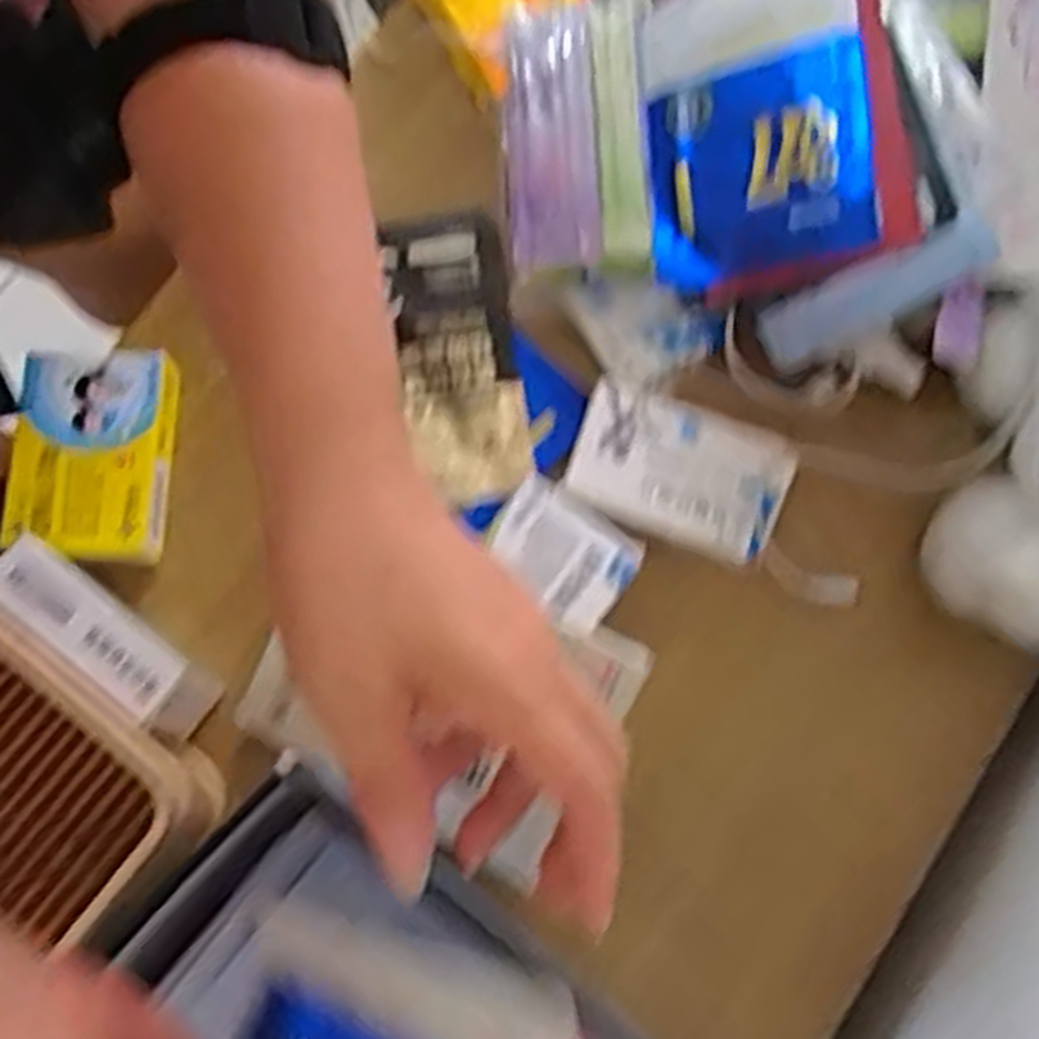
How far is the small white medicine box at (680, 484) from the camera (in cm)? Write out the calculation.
Endpoints: (576, 439), (782, 511)
Physical size ≈ 11.2 cm
Size in pixels = √((782 − 576)² + (511 − 439)²) = 218 px
Focal length ≈ 1140 px
Distance from the camera = focal length × physical size / size in pixels = 1140 × 11.2 / 218 = 58.6 cm
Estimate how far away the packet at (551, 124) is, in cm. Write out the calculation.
Endpoints: (542, 11), (557, 270)
Physical size ≈ 13.8 cm
Size in pixels = √((557 − 542)² + (270 − 11)²) = 259 px
Distance from the camera = focal length × physical size / size in pixels = 1140 × 13.8 / 259 = 60.7 cm
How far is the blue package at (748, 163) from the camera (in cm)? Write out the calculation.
Endpoints: (826, 33), (824, 270)
Physical size ≈ 11.7 cm
Size in pixels = √((826 − 824)² + (270 − 33)²) = 237 px
Distance from the camera = focal length × physical size / size in pixels = 1140 × 11.7 / 237 = 56.3 cm
